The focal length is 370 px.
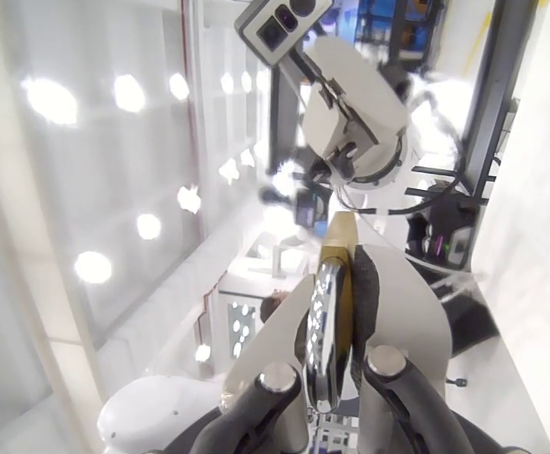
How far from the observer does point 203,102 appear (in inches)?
188.77

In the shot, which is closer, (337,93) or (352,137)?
(337,93)

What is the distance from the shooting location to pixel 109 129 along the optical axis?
3.734 metres

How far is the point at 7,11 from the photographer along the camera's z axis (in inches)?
108.35

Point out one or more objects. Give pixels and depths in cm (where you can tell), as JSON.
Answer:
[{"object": "chrome shackle", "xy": [321, 338], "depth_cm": 9.7}, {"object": "brass padlock", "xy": [340, 236]}]

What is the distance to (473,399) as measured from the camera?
1.928m

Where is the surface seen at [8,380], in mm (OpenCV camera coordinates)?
(-2287, 1307, 3364)

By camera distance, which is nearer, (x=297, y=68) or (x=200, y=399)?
(x=297, y=68)

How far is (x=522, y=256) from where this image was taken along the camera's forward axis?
1.145ft

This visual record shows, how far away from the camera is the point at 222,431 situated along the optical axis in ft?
0.248

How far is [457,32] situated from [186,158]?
3.264 metres

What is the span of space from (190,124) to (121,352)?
271.3 cm

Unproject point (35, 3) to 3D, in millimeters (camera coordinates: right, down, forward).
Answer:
(-1617, -1515, 2930)

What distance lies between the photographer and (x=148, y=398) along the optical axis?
46.8cm

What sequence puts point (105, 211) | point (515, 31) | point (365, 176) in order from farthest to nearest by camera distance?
point (105, 211), point (515, 31), point (365, 176)

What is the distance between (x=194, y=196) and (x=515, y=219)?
4924mm

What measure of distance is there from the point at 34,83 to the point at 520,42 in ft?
10.362

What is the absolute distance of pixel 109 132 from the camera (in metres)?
3.737
